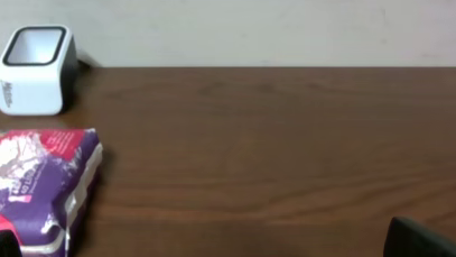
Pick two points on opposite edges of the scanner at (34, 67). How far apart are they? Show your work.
Physical span ≈ 12.5 cm
Edges: (34, 26), (34, 115)
Span in the image = 115 − 26 = 89 px
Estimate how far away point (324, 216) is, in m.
0.326
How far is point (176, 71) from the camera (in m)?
0.593
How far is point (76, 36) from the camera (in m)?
0.576
